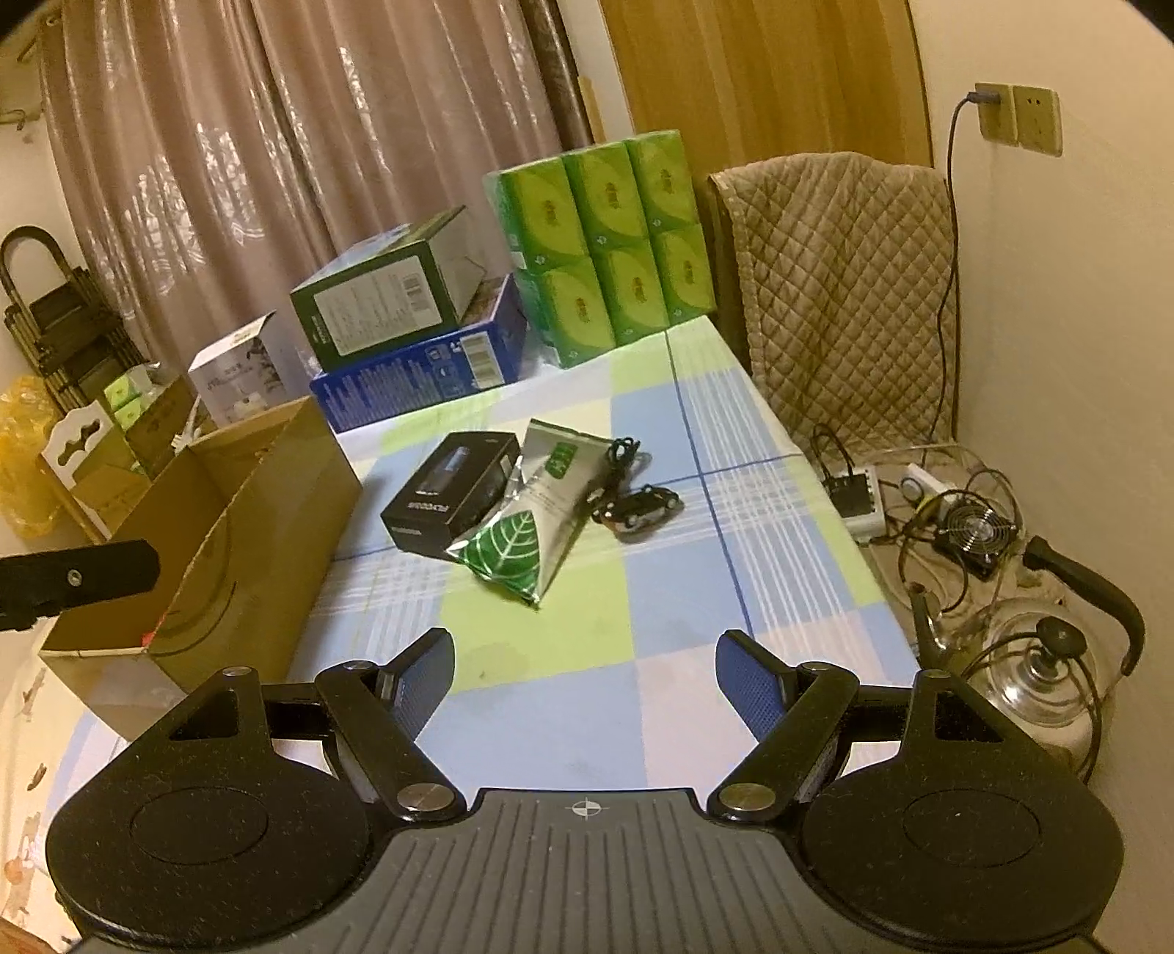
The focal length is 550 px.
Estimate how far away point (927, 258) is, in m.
0.69
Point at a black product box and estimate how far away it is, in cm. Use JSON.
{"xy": [450, 489], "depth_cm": 46.1}
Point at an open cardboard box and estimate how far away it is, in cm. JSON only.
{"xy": [219, 529], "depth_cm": 34.7}
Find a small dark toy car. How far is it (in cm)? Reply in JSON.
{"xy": [640, 509], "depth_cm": 42.5}
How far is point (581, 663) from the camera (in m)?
0.35
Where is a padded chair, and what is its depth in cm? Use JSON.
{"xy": [837, 293], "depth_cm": 73.5}
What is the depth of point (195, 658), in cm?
29.6
